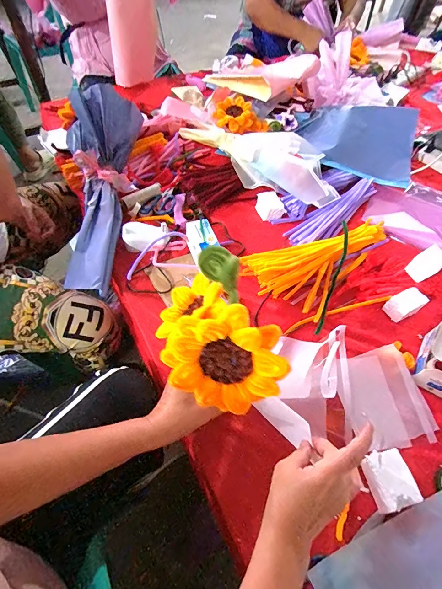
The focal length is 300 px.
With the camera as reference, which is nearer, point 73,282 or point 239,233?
point 73,282

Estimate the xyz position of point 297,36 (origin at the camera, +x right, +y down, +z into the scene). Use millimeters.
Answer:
(347, -1168, 1377)

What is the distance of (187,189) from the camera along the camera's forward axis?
74.0cm

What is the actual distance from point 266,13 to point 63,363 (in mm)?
1698

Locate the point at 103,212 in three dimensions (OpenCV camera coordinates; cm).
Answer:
(-26.9, -18.7, 69.5)

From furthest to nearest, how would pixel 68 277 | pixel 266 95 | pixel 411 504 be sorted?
pixel 266 95
pixel 68 277
pixel 411 504

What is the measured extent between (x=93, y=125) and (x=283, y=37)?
46.67 inches

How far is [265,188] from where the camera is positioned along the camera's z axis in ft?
2.453

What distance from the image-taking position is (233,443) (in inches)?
18.39

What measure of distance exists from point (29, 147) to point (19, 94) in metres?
0.784

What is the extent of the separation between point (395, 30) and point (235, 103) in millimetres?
852

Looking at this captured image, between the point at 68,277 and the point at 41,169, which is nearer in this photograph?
the point at 68,277

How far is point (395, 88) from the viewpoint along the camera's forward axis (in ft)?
3.673

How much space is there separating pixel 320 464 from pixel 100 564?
377 mm

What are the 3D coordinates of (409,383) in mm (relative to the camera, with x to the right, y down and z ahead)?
(315, 149, 508)

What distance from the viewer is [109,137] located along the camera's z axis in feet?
2.475

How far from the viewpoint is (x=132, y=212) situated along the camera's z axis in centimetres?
72.5

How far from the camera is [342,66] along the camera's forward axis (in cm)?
97.8

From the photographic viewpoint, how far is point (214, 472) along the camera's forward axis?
1.469ft

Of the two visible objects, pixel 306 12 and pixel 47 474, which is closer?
pixel 47 474

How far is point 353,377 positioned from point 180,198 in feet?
1.805

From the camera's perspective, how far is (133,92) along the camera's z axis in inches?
45.12

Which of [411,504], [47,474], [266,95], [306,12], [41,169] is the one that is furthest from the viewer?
[41,169]
